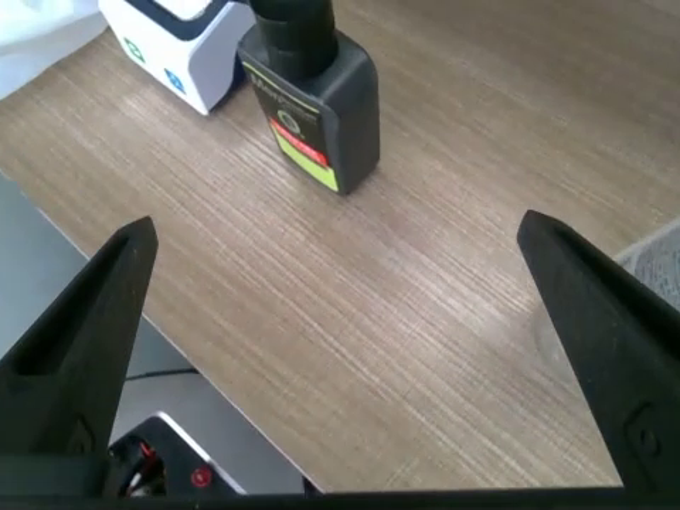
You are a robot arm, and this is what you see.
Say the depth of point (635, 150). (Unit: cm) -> 28.8
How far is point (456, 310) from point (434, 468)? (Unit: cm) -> 8.5
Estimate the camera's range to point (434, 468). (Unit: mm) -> 251
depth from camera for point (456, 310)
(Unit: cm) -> 27.1
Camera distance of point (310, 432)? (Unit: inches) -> 10.2
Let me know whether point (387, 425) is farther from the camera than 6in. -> Yes
